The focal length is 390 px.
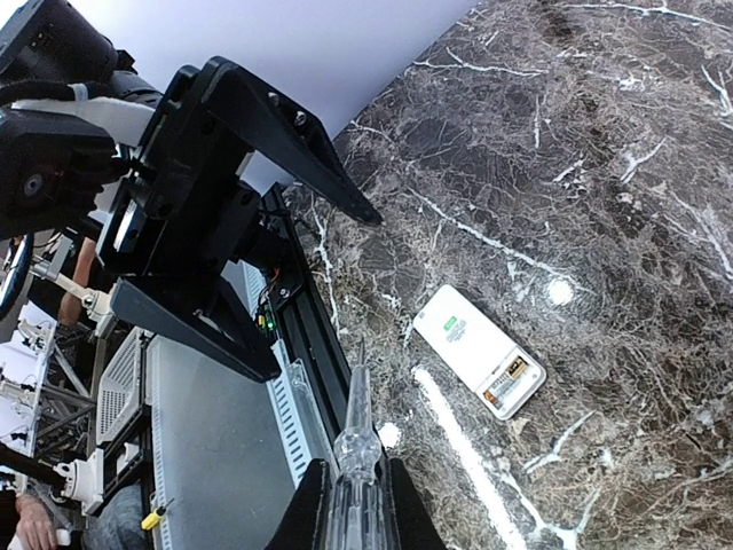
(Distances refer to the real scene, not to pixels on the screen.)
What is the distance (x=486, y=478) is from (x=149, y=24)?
2.539 ft

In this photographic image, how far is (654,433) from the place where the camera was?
21.0 centimetres

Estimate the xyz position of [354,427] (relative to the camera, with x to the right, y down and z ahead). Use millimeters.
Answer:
(0, 43, 107)

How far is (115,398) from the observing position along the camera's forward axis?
98.6cm

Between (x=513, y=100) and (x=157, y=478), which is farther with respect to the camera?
(x=157, y=478)

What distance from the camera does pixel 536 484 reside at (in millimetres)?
253

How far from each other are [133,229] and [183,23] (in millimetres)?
581

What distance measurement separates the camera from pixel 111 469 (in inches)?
29.55

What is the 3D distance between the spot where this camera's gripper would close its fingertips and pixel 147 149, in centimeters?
14.3

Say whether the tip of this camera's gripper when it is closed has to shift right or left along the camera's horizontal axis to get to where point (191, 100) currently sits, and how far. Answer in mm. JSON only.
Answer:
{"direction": "left", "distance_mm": 63}

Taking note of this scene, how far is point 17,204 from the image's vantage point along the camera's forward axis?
0.085 m

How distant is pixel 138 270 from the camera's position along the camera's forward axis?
16.0cm

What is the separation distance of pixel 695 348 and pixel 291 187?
0.668 m

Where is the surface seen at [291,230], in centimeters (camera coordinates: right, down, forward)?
(-10.6, -7.5, 64.0)

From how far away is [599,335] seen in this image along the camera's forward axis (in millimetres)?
271

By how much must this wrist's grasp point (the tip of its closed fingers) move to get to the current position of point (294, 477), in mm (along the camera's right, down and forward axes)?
(-71, 180, 317)

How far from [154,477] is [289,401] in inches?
16.12

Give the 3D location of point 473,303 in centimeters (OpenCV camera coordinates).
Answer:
(11.4, 2.6, 36.7)

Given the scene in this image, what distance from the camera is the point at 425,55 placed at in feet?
2.040

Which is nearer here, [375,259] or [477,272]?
[477,272]

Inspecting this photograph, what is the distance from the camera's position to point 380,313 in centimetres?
43.8

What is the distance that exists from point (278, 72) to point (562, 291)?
1.901 ft

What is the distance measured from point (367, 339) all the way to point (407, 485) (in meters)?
0.361

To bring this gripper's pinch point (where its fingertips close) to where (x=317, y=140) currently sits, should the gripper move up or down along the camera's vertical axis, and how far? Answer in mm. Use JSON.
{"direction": "up", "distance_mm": 110}

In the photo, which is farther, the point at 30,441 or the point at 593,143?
the point at 30,441

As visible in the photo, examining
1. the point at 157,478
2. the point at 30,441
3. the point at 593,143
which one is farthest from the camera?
the point at 30,441

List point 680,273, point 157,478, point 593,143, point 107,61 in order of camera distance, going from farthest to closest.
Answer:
point 157,478, point 593,143, point 680,273, point 107,61
